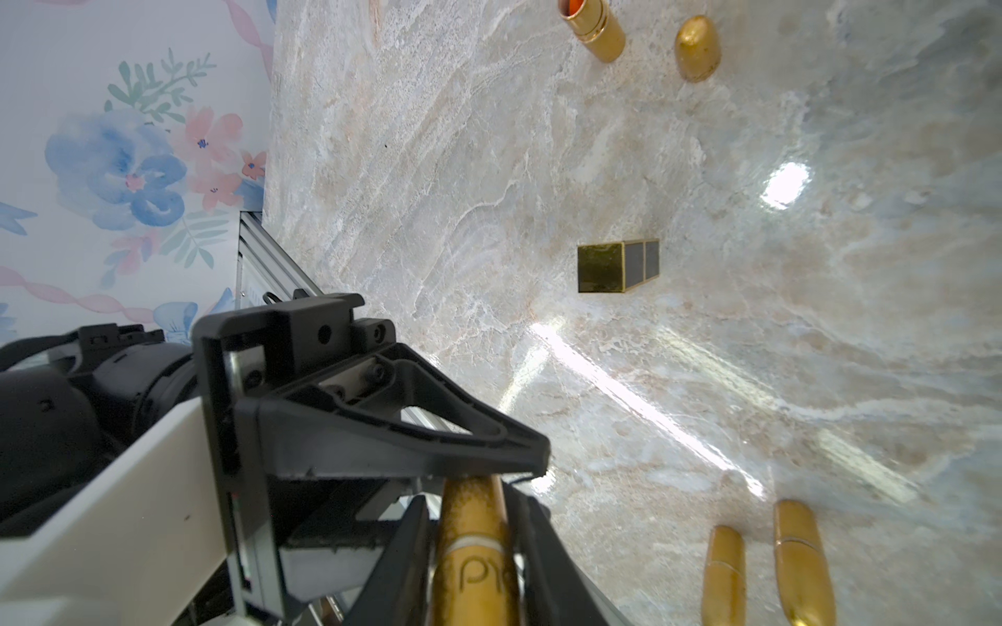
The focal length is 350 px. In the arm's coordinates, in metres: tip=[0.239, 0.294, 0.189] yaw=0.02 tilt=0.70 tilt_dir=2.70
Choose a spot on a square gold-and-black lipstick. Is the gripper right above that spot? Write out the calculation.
Square gold-and-black lipstick: at (617, 264)
Going straight down, the gripper lands at: (481, 513)
Error right in the image ≈ 0.003 m
Error up in the image ≈ 0.059 m
Image right, in the arm's axes = (cos(yaw), sin(yaw)) = (cos(0.02), sin(0.02)) = (1.000, 0.020)
Image up, in the arm's axes = (-sin(yaw), cos(yaw)) = (-0.020, 1.000)
Move = error right × image right + error up × image up = 0.003 × (1.000, 0.020) + 0.059 × (-0.020, 1.000) = (0.002, 0.059) m
Target = tip + move = (0.239, 0.294) + (0.002, 0.059) = (0.241, 0.353) m
Distance to move = √(0.002² + 0.059²) = 0.059 m
Lined up (within 0.02 m)? 0.059 ≥ 0.02, so no
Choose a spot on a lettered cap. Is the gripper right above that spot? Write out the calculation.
Lettered cap: at (478, 574)
Going straight down, the gripper lands at: (481, 513)
Error right in the image ≈ 0.011 m
Error up in the image ≈ 0.001 m
Image right, in the arm's axes = (cos(yaw), sin(yaw)) = (cos(0.02), sin(0.02)) = (1.000, 0.020)
Image up, in the arm's axes = (-sin(yaw), cos(yaw)) = (-0.020, 1.000)
Move = error right × image right + error up × image up = 0.011 × (1.000, 0.020) + 0.001 × (-0.020, 1.000) = (0.011, 0.001) m
Target = tip + move = (0.239, 0.294) + (0.011, 0.001) = (0.250, 0.295) m
Distance to move = √(0.011² + 0.001²) = 0.011 m
Lined up (within 0.02 m)? 0.011 < 0.02, so yes
